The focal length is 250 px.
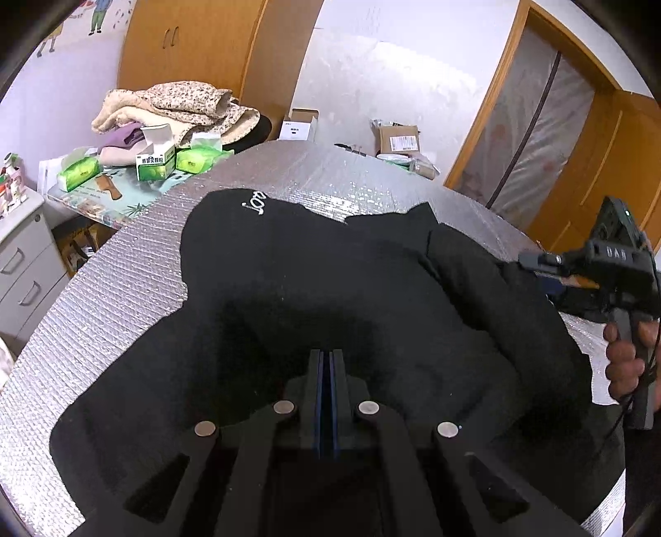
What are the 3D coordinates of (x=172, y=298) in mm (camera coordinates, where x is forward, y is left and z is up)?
(149, 105, -6)

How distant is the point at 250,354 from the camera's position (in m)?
0.12

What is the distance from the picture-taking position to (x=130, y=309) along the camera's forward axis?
0.438 ft

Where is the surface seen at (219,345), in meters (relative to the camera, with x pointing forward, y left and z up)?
(0.122, 0.056, -0.029)

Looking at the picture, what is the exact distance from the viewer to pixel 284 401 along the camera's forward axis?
7.8 centimetres

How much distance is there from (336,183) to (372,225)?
0.13 meters

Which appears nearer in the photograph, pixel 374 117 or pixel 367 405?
pixel 367 405

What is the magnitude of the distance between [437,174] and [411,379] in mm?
1219

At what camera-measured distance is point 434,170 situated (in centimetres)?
104.2

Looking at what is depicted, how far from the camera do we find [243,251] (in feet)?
0.49

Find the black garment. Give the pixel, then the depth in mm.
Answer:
(313,289), 155 mm

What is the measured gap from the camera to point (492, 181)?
1.33 m

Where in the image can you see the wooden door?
(578, 174)

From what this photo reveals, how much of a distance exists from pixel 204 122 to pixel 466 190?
5.203 feet

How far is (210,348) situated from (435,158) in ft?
4.64

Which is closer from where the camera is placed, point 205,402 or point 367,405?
point 367,405

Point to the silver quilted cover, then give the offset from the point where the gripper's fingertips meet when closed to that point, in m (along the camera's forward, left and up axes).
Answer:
[123,281], offset (0.016, 0.154, 0.041)

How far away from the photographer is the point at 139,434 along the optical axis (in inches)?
3.14

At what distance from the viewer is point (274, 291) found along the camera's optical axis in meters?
0.14

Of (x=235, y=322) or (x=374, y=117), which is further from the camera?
(x=374, y=117)
